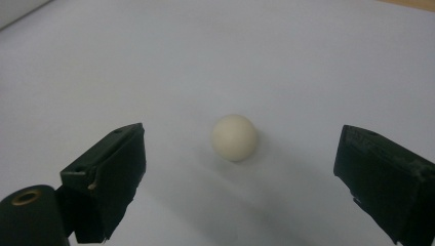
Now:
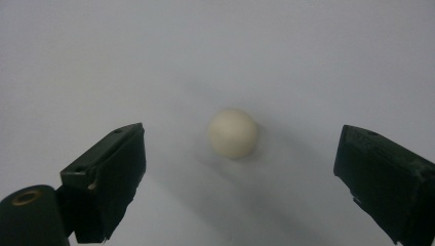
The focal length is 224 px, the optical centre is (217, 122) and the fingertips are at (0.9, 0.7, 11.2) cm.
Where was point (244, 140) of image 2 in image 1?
[245, 144]
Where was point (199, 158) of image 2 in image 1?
[202, 161]
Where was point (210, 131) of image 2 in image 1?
[213, 135]
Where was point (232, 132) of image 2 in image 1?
[234, 136]
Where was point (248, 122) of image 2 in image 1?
[249, 127]
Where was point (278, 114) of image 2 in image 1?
[277, 121]
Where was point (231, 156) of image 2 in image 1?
[233, 158]
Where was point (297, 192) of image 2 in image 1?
[298, 193]
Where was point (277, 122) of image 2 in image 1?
[277, 128]
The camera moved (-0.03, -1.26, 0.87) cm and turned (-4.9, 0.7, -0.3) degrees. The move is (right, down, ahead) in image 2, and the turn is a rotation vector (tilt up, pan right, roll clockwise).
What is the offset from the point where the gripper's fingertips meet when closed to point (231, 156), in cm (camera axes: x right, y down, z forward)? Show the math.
In image 1: (233, 158)
Lens distortion: small
With the camera's turn undone = (233, 158) rotated by (4.9, -0.7, 0.3) degrees = (230, 139)
Disparity in y = 139 - 156 = -17 px
Pixels from centre = 139 - 122 = 17 px
Depth = (focal length · move down - pixels from centre · move ahead) / disparity = (224 · (-1.26) - 17 · 0.87) / (-17) = (-282.24 - 14.79) / (-17) = -297.03 / (-17) = 17.5 cm
Right of the camera = (x - centre x) · depth / focal length = (231 - 217) · 17.5 / 224 = 1.1 cm
Down from the camera = (y - centre y) · depth / focal length = (156 - 122) · 17.5 / 224 = 2.7 cm
From the fingertips = (right, down, depth) - fingertips = (1.1, 2.7, 17.5) - (0.9, 0.7, 11.2) = (0.2, 2.0, 6.3) cm
Would the fingertips close on that exact spot? no
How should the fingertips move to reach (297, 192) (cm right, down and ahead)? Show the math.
In image 1: (298, 193)
Lens distortion: small
With the camera's turn undone = (298, 193) rotated by (4.9, -0.7, 0.3) degrees = (293, 173)
Disparity in y = 173 - 192 = -19 px
Pixels from centre = 173 - 122 = 51 px
Depth = (focal length · move down - pixels from centre · move ahead) / disparity = (224 · (-1.26) - 51 · 0.87) / (-19) = (-282.24 - 44.37) / (-19) = -326.61 / (-19) = 17.2 cm
Right of the camera = (x - centre x) · depth / focal length = (297 - 217) · 17.2 / 224 = 6.1 cm
Down from the camera = (y - centre y) · depth / focal length = (192 - 122) · 17.2 / 224 = 5.4 cm
From the fingertips = (right, down, depth) - fingertips = (6.1, 5.4, 17.2) - (0.9, 0.7, 11.2) = (5.2, 4.7, 6.0) cm
Would the fingertips close on that exact spot? no
